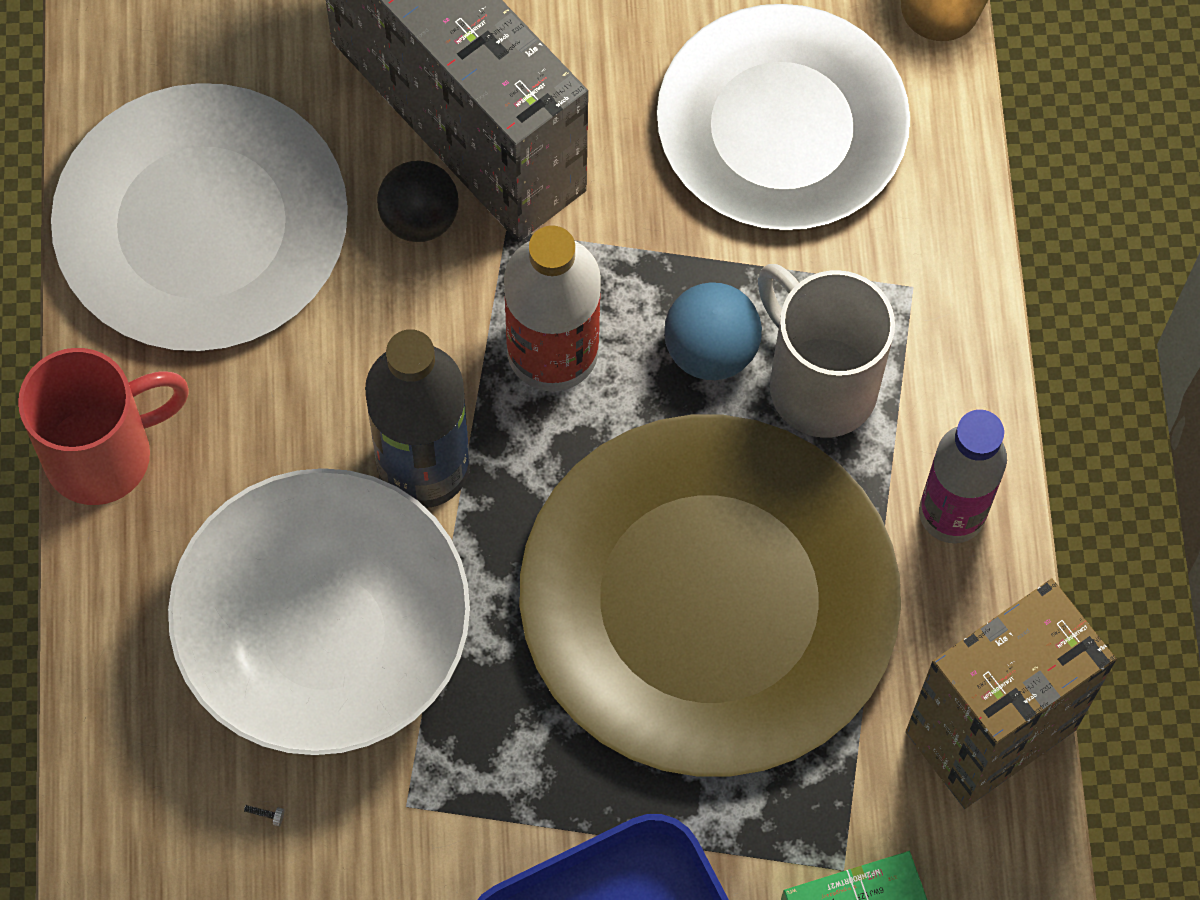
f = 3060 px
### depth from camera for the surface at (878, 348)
2.07 meters

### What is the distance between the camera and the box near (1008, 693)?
1.87 meters

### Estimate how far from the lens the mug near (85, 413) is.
2.09 meters

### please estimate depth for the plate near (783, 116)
2.18 meters

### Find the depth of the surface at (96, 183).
2.15 meters

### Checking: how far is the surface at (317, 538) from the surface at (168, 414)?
0.13 meters

